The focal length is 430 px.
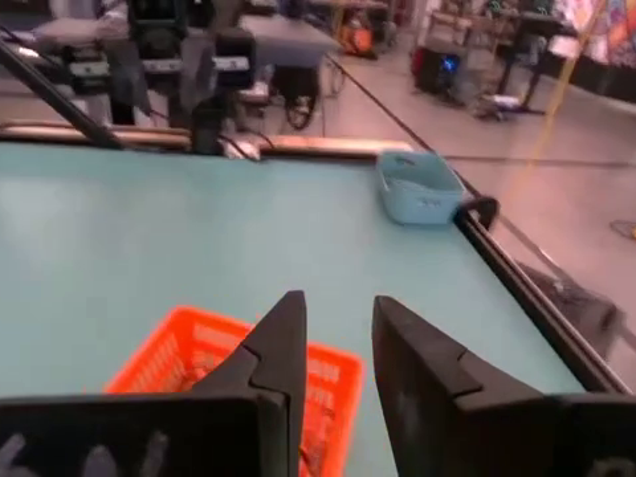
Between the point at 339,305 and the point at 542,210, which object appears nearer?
the point at 339,305

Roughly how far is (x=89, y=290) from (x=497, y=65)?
13.699 feet

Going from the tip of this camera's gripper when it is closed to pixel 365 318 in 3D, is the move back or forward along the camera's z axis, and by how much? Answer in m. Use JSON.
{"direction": "forward", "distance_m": 0.345}

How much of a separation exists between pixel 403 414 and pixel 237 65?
42.2 cm

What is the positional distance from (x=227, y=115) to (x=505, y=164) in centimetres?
298.4

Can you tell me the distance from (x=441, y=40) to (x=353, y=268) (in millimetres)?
3956

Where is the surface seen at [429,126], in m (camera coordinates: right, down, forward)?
(0.880, -0.884, 3.473)

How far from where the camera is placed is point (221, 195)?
642 millimetres

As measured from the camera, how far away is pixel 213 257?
1.654ft

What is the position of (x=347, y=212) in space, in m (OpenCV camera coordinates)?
(0.044, -0.039, 0.657)

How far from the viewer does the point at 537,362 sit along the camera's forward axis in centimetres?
43.8

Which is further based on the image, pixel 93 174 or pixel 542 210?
pixel 542 210

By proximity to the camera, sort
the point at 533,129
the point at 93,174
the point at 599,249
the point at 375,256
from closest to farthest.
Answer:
the point at 375,256 → the point at 93,174 → the point at 599,249 → the point at 533,129

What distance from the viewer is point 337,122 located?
10.244 feet

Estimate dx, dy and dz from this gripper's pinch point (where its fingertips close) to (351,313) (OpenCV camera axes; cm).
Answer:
(2.9, 5.9, 34.8)

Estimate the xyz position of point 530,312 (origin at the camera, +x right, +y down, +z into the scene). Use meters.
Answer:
(0.240, 0.083, 0.499)

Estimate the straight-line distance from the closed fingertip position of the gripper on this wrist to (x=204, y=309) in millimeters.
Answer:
342

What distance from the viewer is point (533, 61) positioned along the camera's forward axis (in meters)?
3.759

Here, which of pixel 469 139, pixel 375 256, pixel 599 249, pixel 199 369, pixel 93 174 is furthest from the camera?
pixel 469 139

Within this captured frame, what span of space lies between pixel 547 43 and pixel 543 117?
728 mm

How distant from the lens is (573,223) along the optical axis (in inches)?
99.68

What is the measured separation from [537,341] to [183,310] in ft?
1.201

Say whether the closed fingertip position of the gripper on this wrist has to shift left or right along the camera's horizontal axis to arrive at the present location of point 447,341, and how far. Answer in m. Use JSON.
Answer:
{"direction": "right", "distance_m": 0.018}

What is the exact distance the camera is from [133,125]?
735mm

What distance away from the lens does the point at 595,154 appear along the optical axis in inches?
137.75

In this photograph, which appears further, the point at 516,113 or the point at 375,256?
the point at 516,113

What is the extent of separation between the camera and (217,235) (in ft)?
1.799
